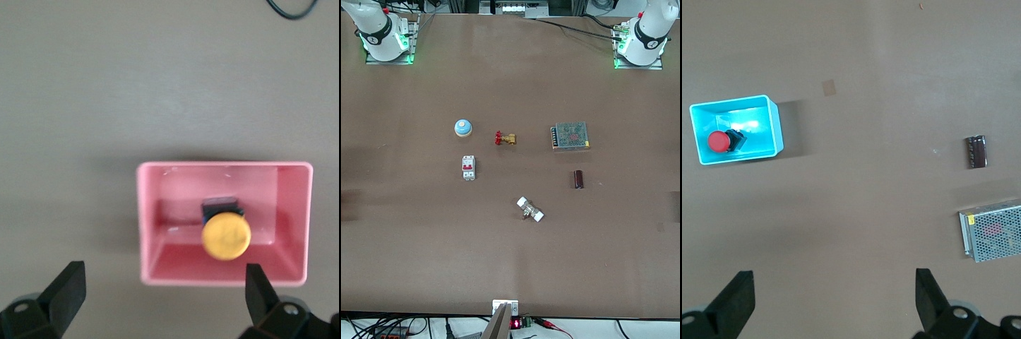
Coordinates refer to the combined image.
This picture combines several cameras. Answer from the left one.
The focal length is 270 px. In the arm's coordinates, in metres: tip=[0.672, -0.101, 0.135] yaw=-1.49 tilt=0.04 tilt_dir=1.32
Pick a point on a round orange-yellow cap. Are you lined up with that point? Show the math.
Round orange-yellow cap: pixel (226, 236)
Where the gripper would land: (180, 212)
Offset right in the image ≈ 0.042 m
Offset up in the image ≈ -0.001 m
Image right, in the arm's axes = (cos(yaw), sin(yaw)) = (cos(-1.49), sin(-1.49)) = (0.081, -0.997)
Image up, in the arm's axes = (-sin(yaw), cos(yaw)) = (0.997, 0.081)
Move = offset right × image right + offset up × image up = 0.042 × (0.081, -0.997) + (-0.001) × (0.997, 0.081) = (0.002, -0.042) m
Target = tip + move = (0.672, -0.101) + (0.002, -0.042) = (0.674, -0.143) m
Distance to move = √(0.002² + (-0.042)²) = 0.042 m
Lined up (within 0.02 m)? 0.042 ≥ 0.02, so no
